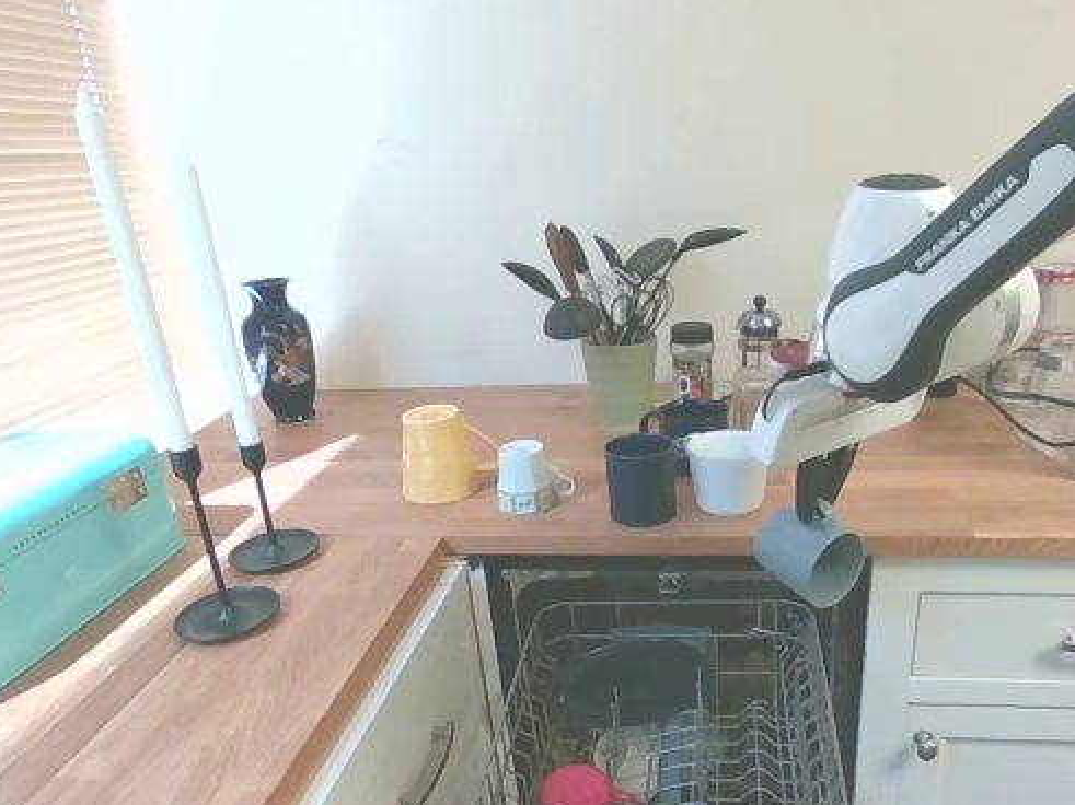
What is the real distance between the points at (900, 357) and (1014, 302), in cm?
11.6
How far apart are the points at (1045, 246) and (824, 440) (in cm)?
30.7
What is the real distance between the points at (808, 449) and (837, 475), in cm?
8.1
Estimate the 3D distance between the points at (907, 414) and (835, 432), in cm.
10.1
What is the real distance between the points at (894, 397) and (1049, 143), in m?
0.19
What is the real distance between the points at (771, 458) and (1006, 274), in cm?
28.0
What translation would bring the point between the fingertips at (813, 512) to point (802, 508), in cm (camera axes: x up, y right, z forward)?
0.5, -1.4, -0.9
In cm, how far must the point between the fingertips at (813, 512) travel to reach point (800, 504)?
2.1
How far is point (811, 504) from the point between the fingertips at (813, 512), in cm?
3.0
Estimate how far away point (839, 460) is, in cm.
86.0
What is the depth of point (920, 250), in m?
0.58
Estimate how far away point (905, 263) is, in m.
0.59
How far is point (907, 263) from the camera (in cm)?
59.1
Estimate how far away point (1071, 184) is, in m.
0.50
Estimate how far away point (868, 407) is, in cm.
82.4
